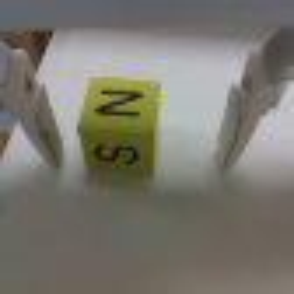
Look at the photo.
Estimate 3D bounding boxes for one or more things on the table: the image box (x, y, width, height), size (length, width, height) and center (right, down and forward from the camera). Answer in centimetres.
yellow letter cube: [77, 77, 84, 98], [3.5, 3.5, 3.3], [-1.2, -1.0, 18.4] cm

